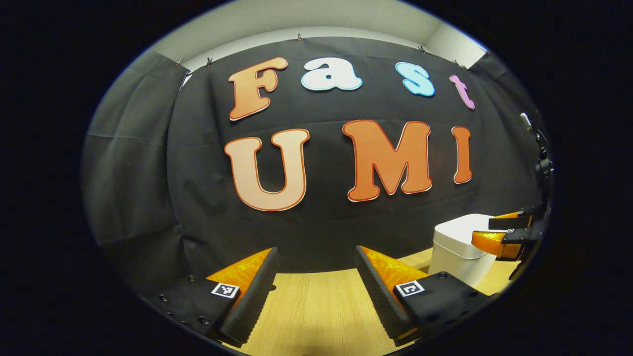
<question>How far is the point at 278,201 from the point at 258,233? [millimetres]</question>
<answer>166 millimetres</answer>
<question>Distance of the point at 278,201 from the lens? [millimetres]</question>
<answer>536 millimetres</answer>
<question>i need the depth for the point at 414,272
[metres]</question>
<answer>0.077 metres</answer>
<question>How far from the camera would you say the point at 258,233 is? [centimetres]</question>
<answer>54.4 centimetres</answer>
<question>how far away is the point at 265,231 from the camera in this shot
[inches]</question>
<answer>21.4 inches</answer>
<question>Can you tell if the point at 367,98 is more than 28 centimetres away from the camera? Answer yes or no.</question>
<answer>Yes</answer>
